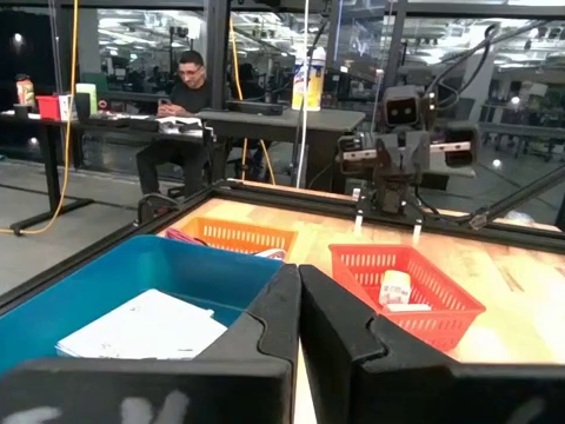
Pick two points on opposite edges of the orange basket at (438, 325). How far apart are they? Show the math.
Real span ≈ 16.3 cm
Edge pixels: (346, 245), (465, 330)
Span in pixels = √((465 − 346)² + (330 − 245)²) = 146 px
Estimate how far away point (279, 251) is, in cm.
50.5
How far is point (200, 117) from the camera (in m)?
1.20
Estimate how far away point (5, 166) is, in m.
4.06
